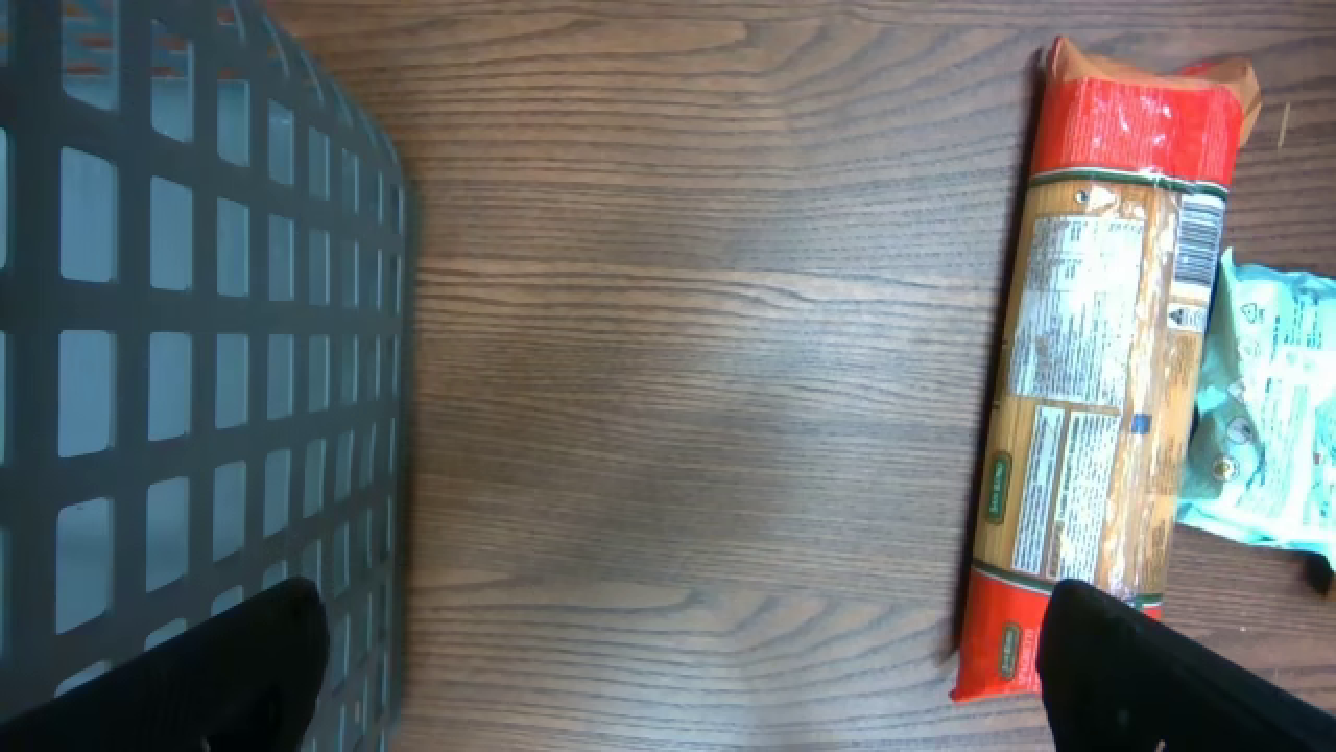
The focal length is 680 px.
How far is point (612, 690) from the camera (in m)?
0.352
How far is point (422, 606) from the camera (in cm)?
35.9
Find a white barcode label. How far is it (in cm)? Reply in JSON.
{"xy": [1203, 207], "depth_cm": 28.7}
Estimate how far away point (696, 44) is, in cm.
33.5
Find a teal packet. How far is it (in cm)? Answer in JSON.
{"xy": [1259, 473], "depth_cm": 29.1}
